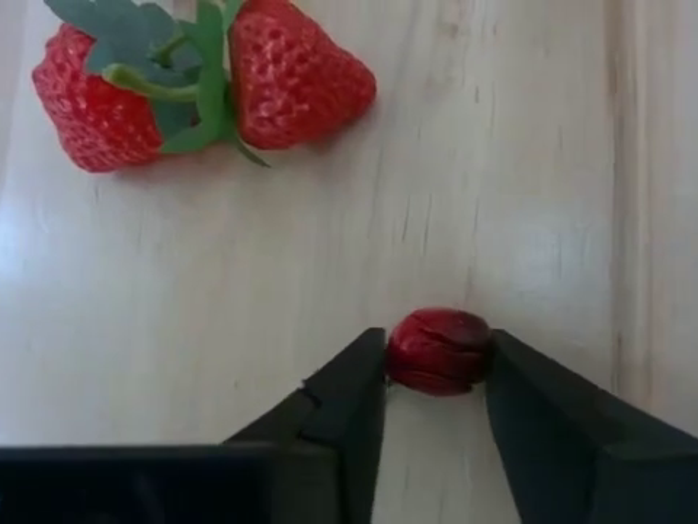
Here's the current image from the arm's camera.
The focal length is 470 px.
**Let me know whether the small dark red cherry at (438, 351) is farther from the camera than 140mm.**
no

**Estimate the distance from the camera to the point at (166, 121). Measure in millimeters.**
The depth is 108mm.

**Kindly provide the distance between the small dark red cherry at (438, 351) and the point at (281, 128). Measure in millimeters.**
Just about 57mm.

